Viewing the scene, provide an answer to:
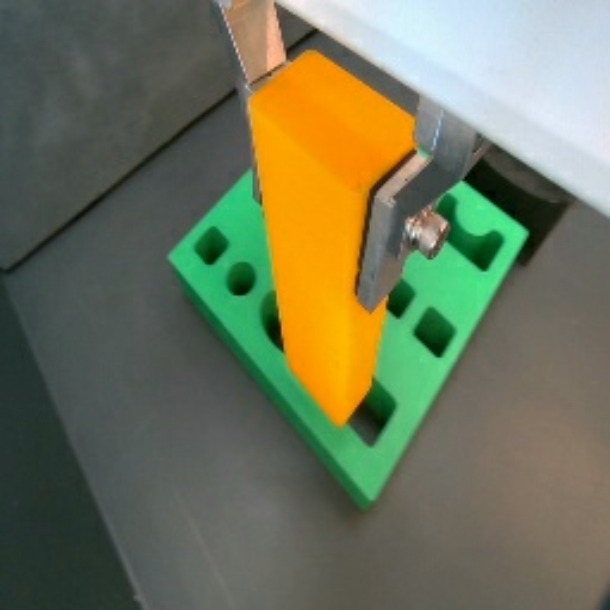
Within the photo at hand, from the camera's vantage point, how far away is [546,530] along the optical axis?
287mm

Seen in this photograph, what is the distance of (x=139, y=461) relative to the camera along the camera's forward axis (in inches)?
12.53

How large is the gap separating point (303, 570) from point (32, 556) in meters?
0.182

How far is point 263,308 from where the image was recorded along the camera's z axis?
321mm

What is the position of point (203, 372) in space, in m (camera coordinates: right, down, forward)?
(-0.087, 0.045, 0.345)

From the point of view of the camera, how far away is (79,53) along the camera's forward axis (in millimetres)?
395

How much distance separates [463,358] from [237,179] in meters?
0.279

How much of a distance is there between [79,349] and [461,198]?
37.9 cm

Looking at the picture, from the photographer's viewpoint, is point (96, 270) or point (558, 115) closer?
point (558, 115)

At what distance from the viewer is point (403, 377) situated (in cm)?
28.6

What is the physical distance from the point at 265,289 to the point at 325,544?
0.161 m

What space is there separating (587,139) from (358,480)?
22.8 centimetres

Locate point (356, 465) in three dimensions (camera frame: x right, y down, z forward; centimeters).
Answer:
(4.1, 8.4, 26.4)

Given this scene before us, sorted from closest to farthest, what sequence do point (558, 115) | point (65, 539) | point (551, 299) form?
point (558, 115) < point (65, 539) < point (551, 299)

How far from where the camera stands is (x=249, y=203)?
1.159 feet

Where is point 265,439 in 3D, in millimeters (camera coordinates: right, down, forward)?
(-28, 85, 321)

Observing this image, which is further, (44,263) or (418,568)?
(44,263)

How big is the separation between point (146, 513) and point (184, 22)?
404 millimetres

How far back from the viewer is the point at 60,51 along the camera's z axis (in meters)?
0.387

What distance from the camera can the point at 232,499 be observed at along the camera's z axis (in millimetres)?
305

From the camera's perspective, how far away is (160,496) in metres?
0.307

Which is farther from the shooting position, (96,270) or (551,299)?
(96,270)

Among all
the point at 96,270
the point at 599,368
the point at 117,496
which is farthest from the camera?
the point at 96,270
